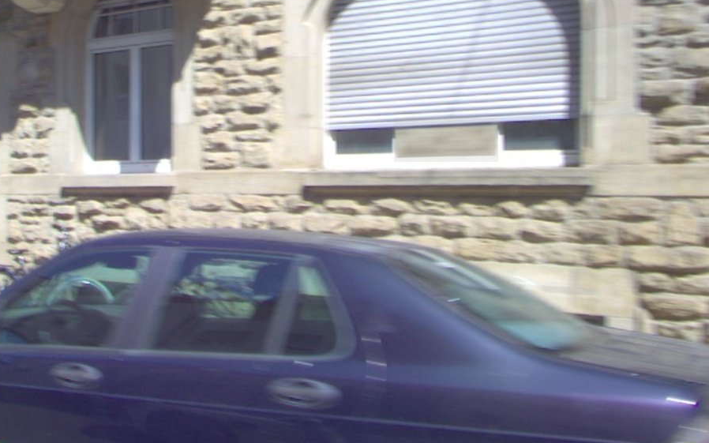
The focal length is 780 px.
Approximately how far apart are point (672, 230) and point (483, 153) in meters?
1.53

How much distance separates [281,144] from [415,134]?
1.22 metres

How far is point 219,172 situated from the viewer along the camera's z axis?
24.5 ft

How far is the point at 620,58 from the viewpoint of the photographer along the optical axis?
6291mm

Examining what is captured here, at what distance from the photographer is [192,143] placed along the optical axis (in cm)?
762

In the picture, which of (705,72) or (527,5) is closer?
(705,72)

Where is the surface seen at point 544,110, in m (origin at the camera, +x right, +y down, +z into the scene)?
(1.50, -0.88, 6.71)

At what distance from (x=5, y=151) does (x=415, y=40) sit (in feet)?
15.9

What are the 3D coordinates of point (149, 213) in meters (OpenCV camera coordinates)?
(-2.11, -0.07, 7.80)

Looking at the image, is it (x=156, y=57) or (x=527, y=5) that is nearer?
(x=527, y=5)

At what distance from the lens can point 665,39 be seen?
6216 millimetres

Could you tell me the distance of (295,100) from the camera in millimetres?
7218

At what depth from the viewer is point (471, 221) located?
21.9ft

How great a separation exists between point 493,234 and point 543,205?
439 mm

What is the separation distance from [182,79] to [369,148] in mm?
2002

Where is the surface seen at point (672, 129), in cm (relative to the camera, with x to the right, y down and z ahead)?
(227, -65, 622)

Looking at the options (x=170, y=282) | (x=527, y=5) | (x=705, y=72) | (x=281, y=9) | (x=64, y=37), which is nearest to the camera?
(x=170, y=282)

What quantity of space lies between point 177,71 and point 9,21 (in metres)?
2.46

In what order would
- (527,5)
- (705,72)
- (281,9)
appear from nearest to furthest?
(705,72)
(527,5)
(281,9)

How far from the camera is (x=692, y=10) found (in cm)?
616

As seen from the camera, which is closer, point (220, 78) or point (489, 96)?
point (489, 96)

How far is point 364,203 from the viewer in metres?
6.95

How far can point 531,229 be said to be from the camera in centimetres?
648
